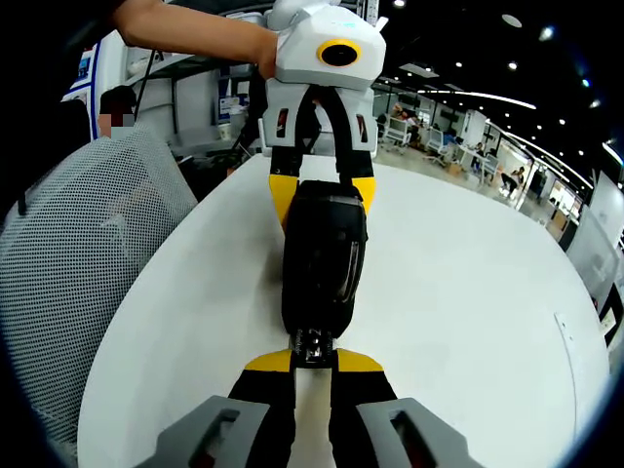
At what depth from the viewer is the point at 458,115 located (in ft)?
11.53

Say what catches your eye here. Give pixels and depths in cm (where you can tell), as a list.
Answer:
- tape (325, 249): 10.8 cm
- chair (77, 292)

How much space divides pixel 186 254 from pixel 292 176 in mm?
138

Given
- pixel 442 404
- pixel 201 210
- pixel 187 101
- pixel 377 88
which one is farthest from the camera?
pixel 377 88

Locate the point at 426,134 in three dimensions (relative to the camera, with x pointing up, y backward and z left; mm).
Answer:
(2720, -3809, -2647)

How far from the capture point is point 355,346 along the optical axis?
0.440 feet

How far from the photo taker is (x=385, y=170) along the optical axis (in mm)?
466

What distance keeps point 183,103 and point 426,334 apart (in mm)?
2394

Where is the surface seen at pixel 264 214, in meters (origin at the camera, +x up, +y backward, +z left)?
(0.043, -0.255, 0.063)

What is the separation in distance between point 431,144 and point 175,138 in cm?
491.1

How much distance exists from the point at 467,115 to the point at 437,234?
5.80 m

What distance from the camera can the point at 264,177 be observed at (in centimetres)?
35.2

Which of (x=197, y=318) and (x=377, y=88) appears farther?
(x=377, y=88)

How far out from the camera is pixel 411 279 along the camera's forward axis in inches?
7.46

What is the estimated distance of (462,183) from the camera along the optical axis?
9.932ft

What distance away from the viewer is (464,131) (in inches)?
139.03

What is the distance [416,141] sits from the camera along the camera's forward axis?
159.84 inches

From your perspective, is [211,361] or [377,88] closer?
[211,361]
